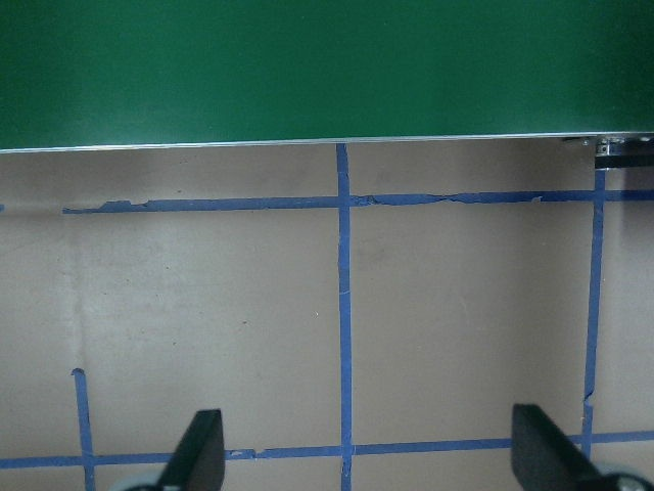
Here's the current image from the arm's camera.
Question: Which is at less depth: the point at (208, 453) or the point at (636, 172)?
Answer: the point at (208, 453)

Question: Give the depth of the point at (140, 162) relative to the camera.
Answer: approx. 41.7 cm

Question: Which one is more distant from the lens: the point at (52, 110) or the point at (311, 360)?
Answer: the point at (311, 360)

